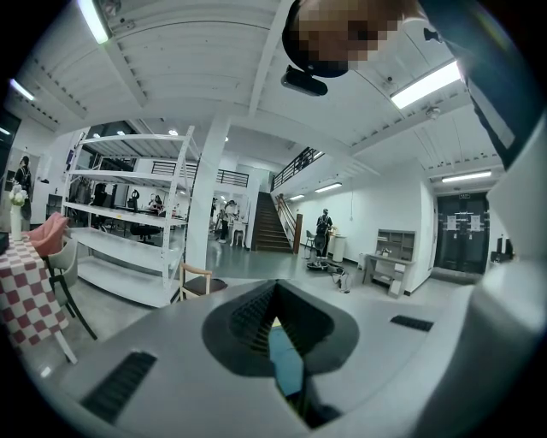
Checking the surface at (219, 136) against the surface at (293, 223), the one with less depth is the surface at (219, 136).
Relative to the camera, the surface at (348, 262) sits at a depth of 11.1 ft.
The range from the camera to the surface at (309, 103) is 4.7 ft.
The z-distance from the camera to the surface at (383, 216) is 8.4 ft.
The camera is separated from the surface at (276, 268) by 7.8 ft.
